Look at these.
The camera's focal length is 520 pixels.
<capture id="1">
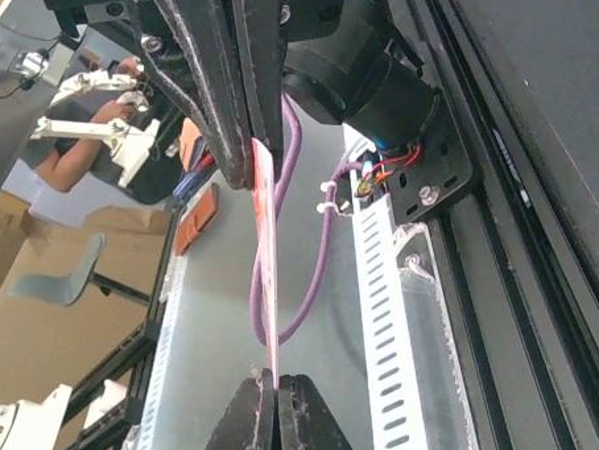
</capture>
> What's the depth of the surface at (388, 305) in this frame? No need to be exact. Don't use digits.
Thirty-seven centimetres.
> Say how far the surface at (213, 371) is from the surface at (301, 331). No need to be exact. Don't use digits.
Fifteen centimetres.
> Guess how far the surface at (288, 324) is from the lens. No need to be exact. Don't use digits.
Forty-seven centimetres.
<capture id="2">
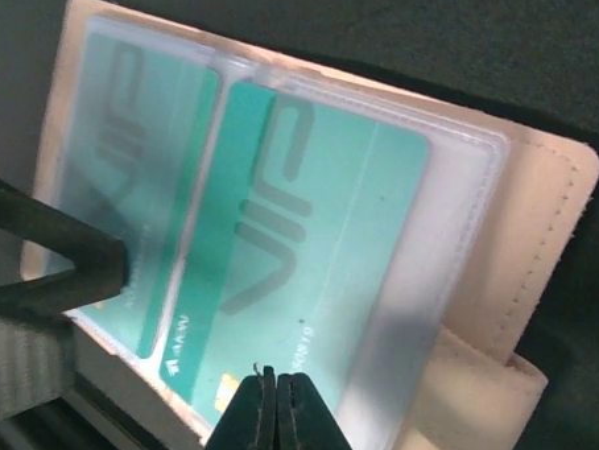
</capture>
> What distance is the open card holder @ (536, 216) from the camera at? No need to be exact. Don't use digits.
Nine centimetres.
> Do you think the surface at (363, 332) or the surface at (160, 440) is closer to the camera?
The surface at (363, 332).
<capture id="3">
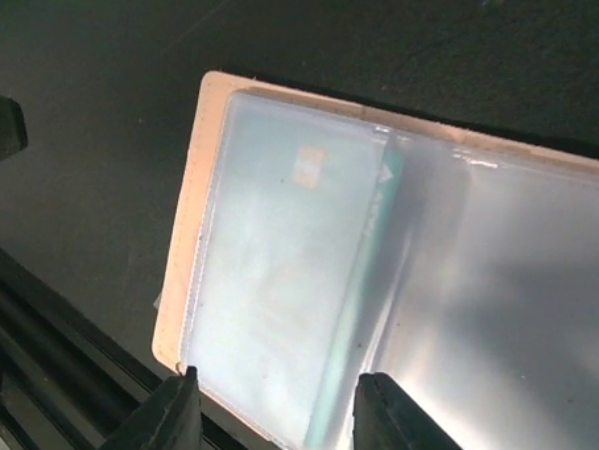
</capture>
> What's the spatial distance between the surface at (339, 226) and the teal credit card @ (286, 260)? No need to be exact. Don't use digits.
Two centimetres.
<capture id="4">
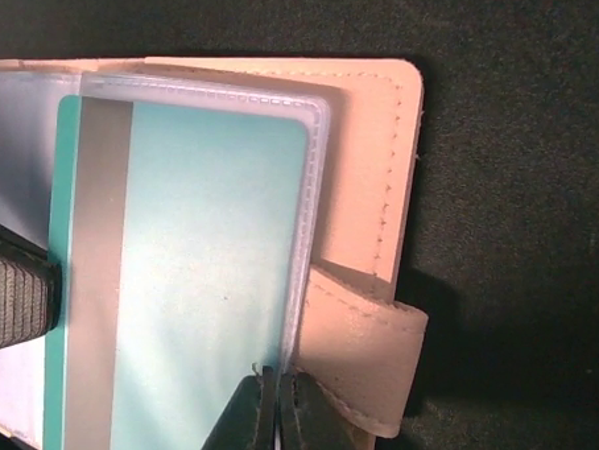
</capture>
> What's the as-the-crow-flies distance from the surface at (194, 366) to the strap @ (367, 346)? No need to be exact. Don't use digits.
Four centimetres.
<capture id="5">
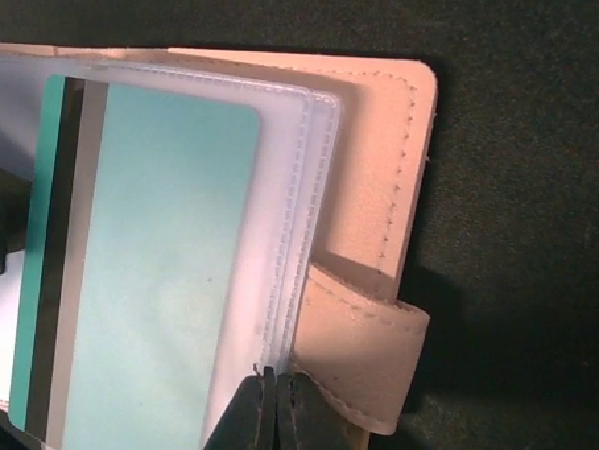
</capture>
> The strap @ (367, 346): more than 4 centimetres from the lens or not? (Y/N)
Y.
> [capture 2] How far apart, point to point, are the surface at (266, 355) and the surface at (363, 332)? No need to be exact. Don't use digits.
Three centimetres.
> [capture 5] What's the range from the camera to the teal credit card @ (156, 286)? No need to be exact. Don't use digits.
Ten centimetres.
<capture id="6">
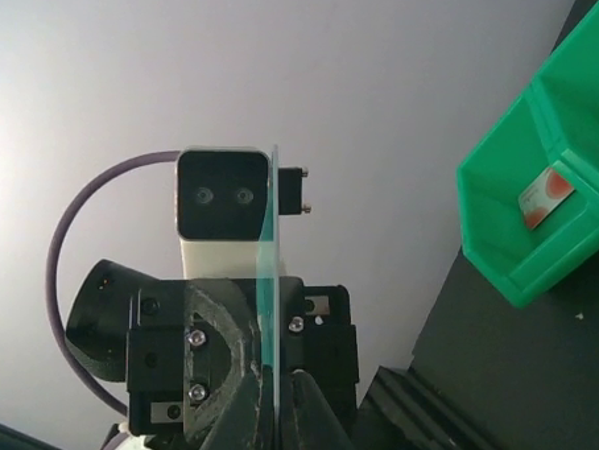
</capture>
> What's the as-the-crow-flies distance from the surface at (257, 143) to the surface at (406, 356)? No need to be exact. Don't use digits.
Thirty-six centimetres.
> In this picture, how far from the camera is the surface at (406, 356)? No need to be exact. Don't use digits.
Seventy-three centimetres.
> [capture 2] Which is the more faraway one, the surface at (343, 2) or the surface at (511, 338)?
The surface at (343, 2).
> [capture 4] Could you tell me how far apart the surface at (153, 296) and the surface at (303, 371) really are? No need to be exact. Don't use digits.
Three centimetres.
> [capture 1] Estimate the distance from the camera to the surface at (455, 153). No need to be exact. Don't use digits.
Thirty-seven centimetres.
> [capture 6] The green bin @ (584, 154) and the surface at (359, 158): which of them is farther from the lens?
The surface at (359, 158).
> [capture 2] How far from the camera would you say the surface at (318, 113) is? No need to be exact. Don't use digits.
Eleven centimetres.
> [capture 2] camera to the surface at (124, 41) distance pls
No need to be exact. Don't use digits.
Fourteen centimetres.
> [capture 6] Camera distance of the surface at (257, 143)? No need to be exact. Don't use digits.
Sixty-nine centimetres.
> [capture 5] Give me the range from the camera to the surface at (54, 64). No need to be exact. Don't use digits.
Twelve centimetres.
